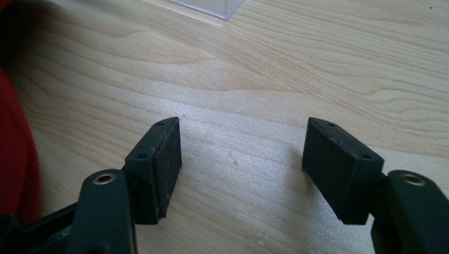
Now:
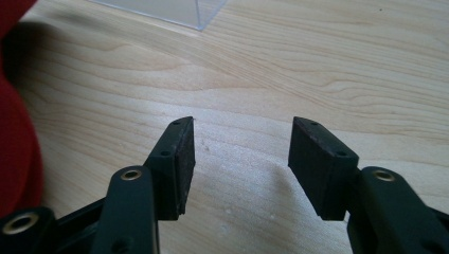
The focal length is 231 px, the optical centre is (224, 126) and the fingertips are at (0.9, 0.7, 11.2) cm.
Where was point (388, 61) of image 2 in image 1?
[442, 69]
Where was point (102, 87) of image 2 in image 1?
[112, 80]
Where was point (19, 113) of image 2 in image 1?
[12, 114]
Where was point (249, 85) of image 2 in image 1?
[283, 88]
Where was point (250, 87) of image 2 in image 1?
[284, 90]
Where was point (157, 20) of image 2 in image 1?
[175, 5]
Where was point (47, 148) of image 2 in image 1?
[46, 151]
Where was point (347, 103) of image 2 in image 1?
[397, 116]
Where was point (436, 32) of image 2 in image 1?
out of view
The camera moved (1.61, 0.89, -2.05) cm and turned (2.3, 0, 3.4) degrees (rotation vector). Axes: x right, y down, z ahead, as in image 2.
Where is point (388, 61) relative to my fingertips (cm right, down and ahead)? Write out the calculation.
In image 1: (442, 69)
Lens distortion: small
Without the rotation = (442, 69) rotated by (-2.3, 0, -3.4) degrees = (436, 66)
Parallax in x = 436 - 388 = 48 px
Pixels from centre = 436 - 224 = 212 px
Depth = (focal length × move right - pixels from centre × move ahead) / parallax = (231 × 1.61 - 212 × (-2.05)) / 48 = (371.91 - (-434.6)) / 48 = 806.51 / 48 = 16.8 cm
Right of the camera ≈ 12.1 cm
Down from the camera ≈ -4.8 cm
From the fingertips = (right, down, depth) - fingertips = (12.1, -4.8, 16.8) - (0.9, 0.7, 11.2) = (11.2, -5.5, 5.6) cm
Would closing now pinch that exact spot? no
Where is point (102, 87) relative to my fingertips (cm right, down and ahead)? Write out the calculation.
In image 1: (112, 80)
Lens distortion: small
Without the rotation = (112, 80) rotated by (-2.3, 0, -3.4) degrees = (110, 96)
Parallax in y = 96 - 87 = 9 px, too small to triangulate
Estimated depth ≈ 15.7 cm
Right of the camera = (x - centre x) × depth / focal length = (102 - 224) × 15.7 / 231 = -8.3 cm
Down from the camera = (y - centre y) × depth / focal length = (87 - 126) × 15.7 / 231 = -2.7 cm
From the fingertips = (right, down, depth) - fingertips = (-8.3, -2.7, 15.7) - (0.9, 0.7, 11.2) = (-9.2, -3.4, 4.5) cm
Would closing now pinch that exact spot? no
